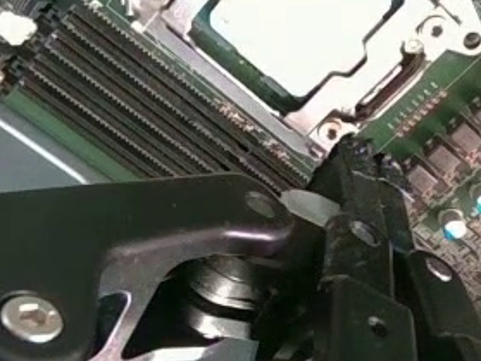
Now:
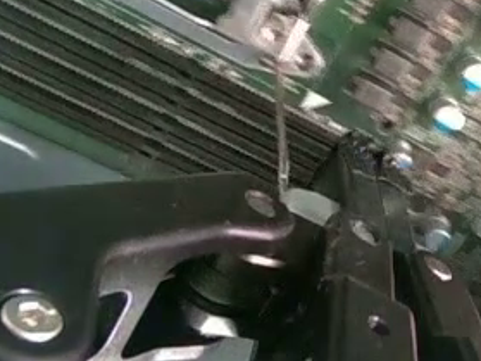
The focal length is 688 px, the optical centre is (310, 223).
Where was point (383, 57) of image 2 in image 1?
[414, 170]
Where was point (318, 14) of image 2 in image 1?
[369, 124]
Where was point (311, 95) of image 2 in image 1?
hidden
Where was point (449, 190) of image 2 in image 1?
hidden
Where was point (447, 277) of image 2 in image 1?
on the gripper
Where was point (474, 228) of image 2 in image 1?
hidden
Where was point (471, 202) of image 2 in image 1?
hidden
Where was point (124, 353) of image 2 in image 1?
on the gripper
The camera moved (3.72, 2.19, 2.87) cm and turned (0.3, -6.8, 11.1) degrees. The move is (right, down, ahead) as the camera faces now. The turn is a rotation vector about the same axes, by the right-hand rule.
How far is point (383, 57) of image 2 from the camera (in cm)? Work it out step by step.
In image 1: (414, 170)
Lens distortion: small
Without the rotation = (414, 170) rotated by (-0.3, 6.8, -11.1) degrees = (487, 145)
Shift in x = 487 − 383 = 104 px
Pixels from centre = 487 − 310 = 177 px
Depth = (focal length × move right − pixels from centre × move ahead) ÷ shift = (688 × 3.72 − 177 × 2.87) ÷ 104 = (2559.36 − 507.99) ÷ 104 = 2051.37 ÷ 104 = 19.7 cm
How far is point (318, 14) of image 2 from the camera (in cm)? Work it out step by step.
In image 1: (369, 124)
Lens distortion: small
Without the rotation = (369, 124) rotated by (-0.3, 6.8, -11.1) degrees = (432, 109)
Shift in x = 432 − 318 = 114 px
Pixels from centre = 432 − 310 = 122 px
Depth = (focal length × move right − pixels from centre × move ahead) ÷ shift = (688 × 3.72 − 122 × 2.87) ÷ 114 = (2559.36 − 350.14) ÷ 114 = 2209.22 ÷ 114 = 19.4 cm
